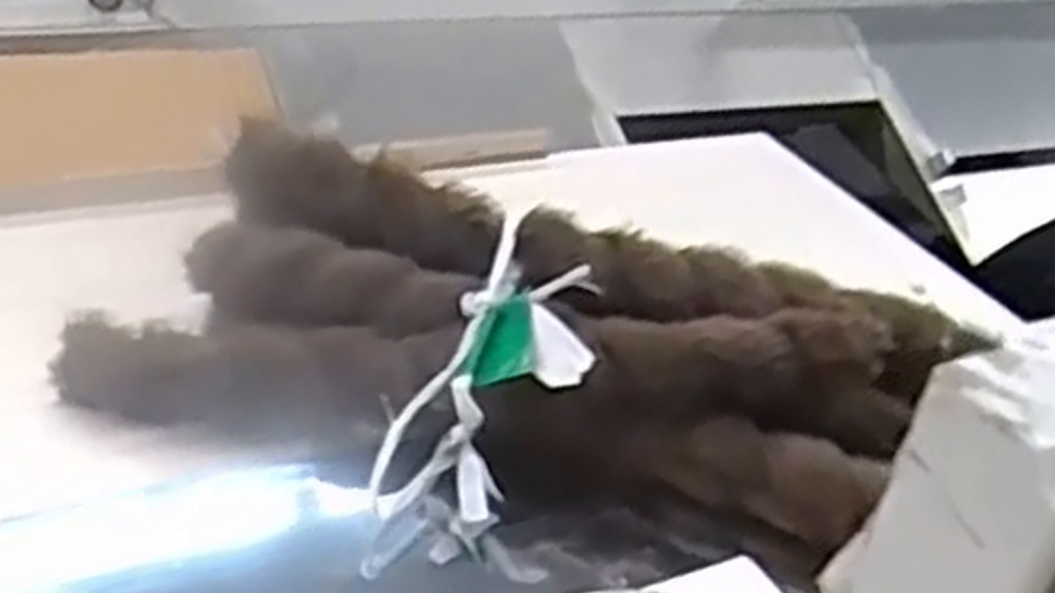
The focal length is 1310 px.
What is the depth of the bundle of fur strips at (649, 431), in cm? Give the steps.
Edges: (81, 314), (861, 525)
Actual span ≈ 40.8 cm
Apparent span = √((861 - 81)² + (525 - 314)²) = 808 px
Distance from the camera = focal length · actual span / apparent span = 1310 · 40.8 / 808 = 66.1 cm
